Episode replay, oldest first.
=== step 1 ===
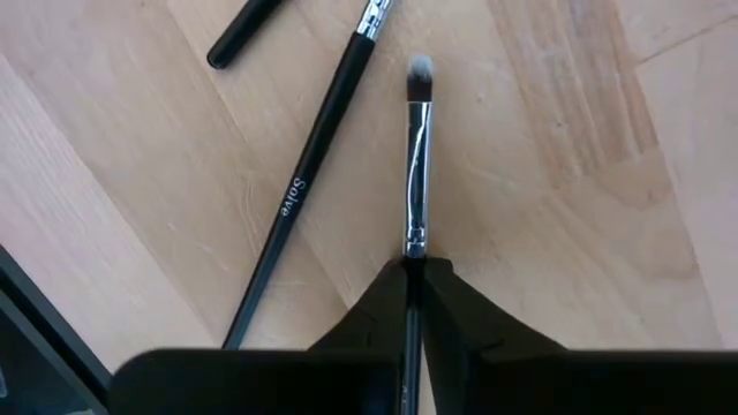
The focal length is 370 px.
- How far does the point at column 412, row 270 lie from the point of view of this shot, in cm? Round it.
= 10
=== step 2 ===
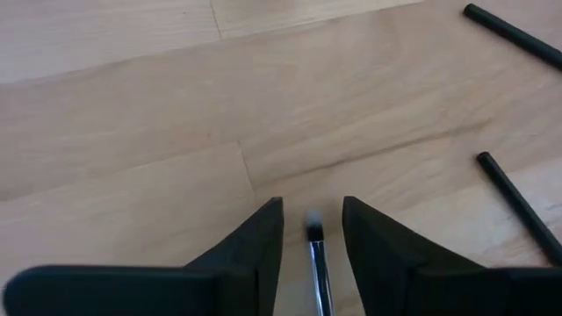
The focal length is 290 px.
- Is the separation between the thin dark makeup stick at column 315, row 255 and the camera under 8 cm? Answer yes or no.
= no
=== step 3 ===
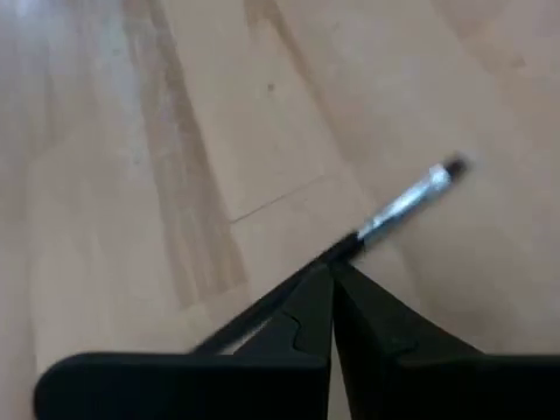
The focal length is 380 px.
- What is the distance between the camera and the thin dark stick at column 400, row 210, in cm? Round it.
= 12
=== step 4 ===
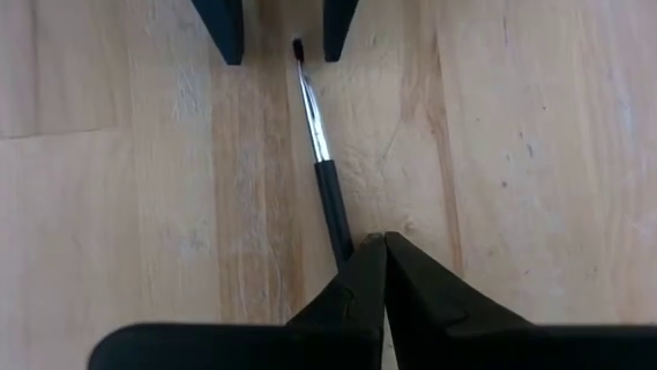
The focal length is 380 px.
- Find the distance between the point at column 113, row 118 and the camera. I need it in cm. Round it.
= 10
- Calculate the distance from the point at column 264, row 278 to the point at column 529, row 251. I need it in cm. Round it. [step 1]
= 7
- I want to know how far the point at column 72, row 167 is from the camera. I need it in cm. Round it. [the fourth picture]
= 10
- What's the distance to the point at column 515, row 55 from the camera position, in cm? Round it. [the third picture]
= 11
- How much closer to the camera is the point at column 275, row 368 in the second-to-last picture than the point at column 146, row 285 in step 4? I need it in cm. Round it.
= 6
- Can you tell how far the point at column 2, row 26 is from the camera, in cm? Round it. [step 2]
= 11
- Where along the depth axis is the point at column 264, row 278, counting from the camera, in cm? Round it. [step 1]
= 11
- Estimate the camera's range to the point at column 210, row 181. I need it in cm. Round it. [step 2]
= 11
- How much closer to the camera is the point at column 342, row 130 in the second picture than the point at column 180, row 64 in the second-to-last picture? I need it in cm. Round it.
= 5
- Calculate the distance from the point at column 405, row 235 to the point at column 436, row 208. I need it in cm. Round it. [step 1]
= 1
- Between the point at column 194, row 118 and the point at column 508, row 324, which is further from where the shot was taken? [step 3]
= point at column 194, row 118
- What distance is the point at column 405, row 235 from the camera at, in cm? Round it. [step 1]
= 10
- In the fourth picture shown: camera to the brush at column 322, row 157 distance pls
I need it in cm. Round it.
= 9
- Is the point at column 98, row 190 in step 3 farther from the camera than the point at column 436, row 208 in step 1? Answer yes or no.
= yes
